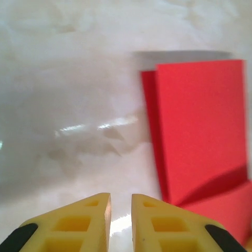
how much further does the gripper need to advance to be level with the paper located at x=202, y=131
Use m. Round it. 0.07 m
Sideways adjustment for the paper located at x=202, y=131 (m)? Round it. Right by 0.06 m
